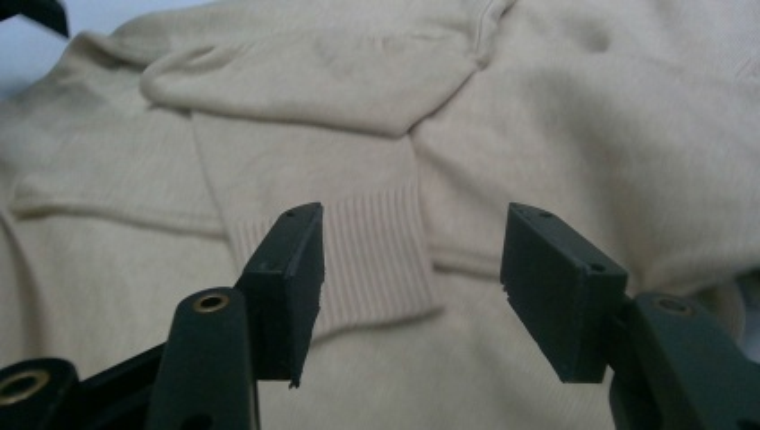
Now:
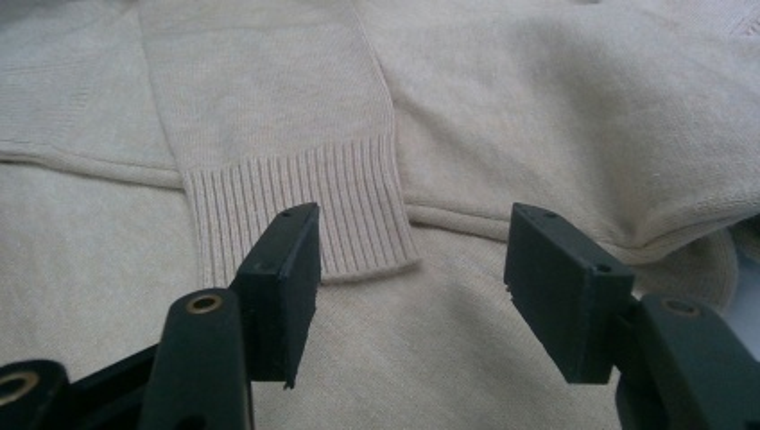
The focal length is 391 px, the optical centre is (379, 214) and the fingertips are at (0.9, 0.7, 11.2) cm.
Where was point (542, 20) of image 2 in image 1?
[552, 70]
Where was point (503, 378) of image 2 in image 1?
[522, 416]
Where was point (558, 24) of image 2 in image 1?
[567, 73]
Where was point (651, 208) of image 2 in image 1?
[656, 257]
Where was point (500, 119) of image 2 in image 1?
[516, 166]
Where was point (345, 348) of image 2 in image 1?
[377, 386]
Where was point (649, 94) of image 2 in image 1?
[651, 148]
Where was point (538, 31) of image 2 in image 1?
[548, 80]
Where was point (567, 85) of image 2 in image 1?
[577, 134]
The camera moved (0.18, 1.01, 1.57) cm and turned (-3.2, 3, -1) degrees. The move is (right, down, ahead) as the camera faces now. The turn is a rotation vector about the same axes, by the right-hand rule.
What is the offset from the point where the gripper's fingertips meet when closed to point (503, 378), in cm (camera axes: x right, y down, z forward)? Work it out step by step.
Match in image 1: (522, 416)
Lens distortion: small
Corrected for the turn = (522, 416) rotated by (3.2, -3, 1) degrees = (493, 388)
Shift in x = 493 - 503 = -10 px
Pixels from centre = 493 - 379 = 114 px
Depth = (focal length × move right - pixels from centre × move ahead) / shift = (391 × 0.18 - 114 × 1.57) / (-10) = (70.38 - 178.98) / (-10) = -108.6 / (-10) = 10.9 cm
Right of the camera = (x - centre x) × depth / focal length = (503 - 379) × 10.9 / 391 = 3.5 cm
Down from the camera = (y - centre y) × depth / focal length = (378 - 214) × 10.9 / 391 = 4.6 cm
From the fingertips = (right, down, depth) - fingertips = (3.5, 4.6, 10.9) - (0.9, 0.7, 11.2) = (2.6, 3.9, -0.3) cm
Between the fingers? no
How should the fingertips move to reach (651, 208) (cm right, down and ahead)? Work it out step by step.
Match in image 1: (656, 257)
Lens distortion: small
Corrected for the turn = (656, 257) rotated by (3.2, -3, 1) degrees = (625, 238)
Shift in y = 238 - 208 = 30 px
Pixels from centre = 238 - 214 = 24 px
Depth = (focal length × move down - pixels from centre × move ahead) / shift = (391 × 1.01 - 24 × 1.57) / 30 = (394.91 - 37.68) / 30 = 357.23 / 30 = 11.9 cm
Right of the camera = (x - centre x) × depth / focal length = (651 - 379) × 11.9 / 391 = 8.3 cm
Down from the camera = (y - centre y) × depth / focal length = (208 - 214) × 11.9 / 391 = -0.2 cm
From the fingertips = (right, down, depth) - fingertips = (8.3, -0.2, 11.9) - (0.9, 0.7, 11.2) = (7.4, -0.9, 0.7) cm
Between the fingers? no
